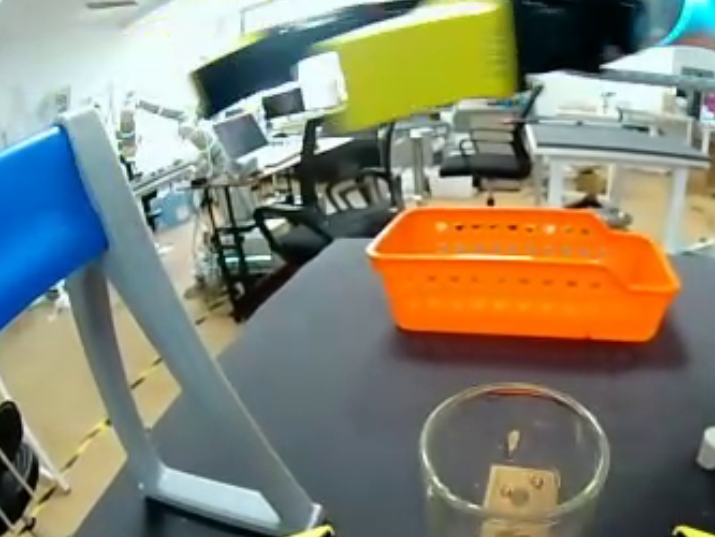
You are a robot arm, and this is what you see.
> The orange tray near 522,271 is how far from the camera? Give it in cm.
37.5 cm
> The spot at 473,364 is how far from the camera? Give it in cm.
39.4 cm
> The small white stopper near 713,445 is how far from the camera? Give it in cm.
21.9 cm
> The spot at 645,288 is how far from the camera? Give it in cm.
34.1 cm
> The spot at 628,422 is how far from the camera? Give it in cm.
29.0 cm
